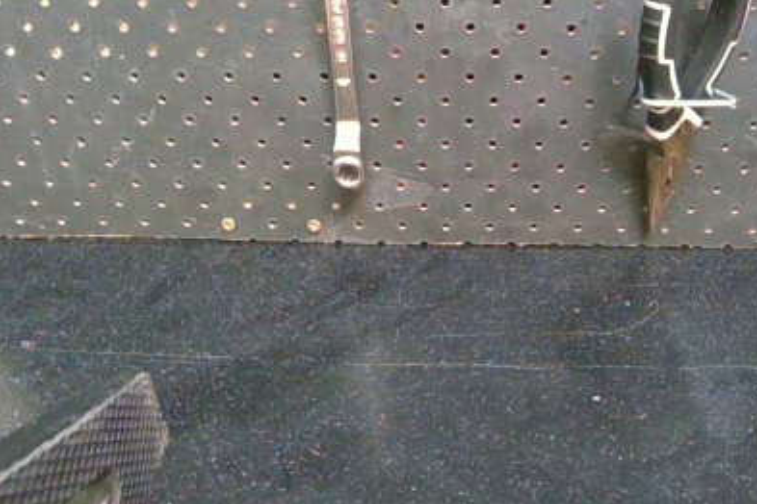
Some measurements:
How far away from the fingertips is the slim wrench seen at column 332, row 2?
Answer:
24.9 centimetres from the fingertips.
